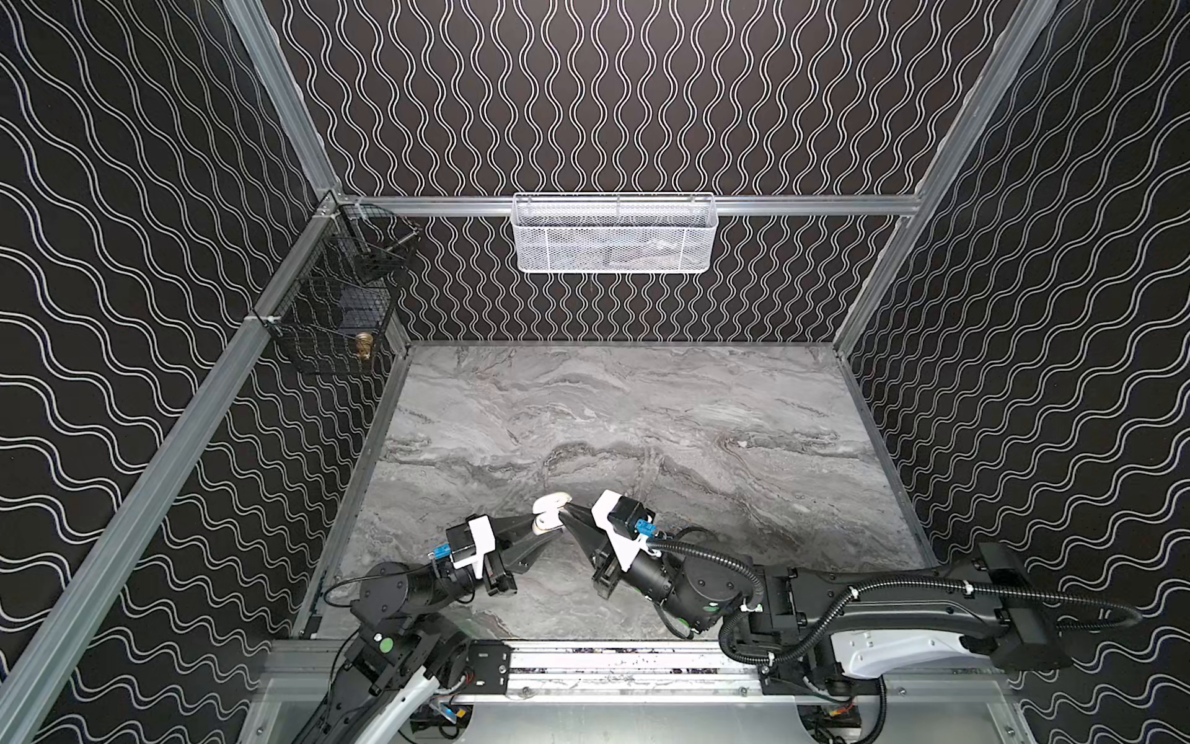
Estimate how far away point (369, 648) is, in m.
0.55
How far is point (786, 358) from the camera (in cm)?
119.7
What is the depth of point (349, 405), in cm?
102.8
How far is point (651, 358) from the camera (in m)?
1.20
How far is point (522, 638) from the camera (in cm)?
79.4
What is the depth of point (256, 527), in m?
0.75
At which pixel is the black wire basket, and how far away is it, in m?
(346, 276), 1.018 m
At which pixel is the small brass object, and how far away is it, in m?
(364, 340), 0.834 m
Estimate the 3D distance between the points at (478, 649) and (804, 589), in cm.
55.5
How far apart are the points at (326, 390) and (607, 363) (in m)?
0.63
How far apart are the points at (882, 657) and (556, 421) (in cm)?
72.4
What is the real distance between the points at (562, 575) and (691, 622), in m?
0.42
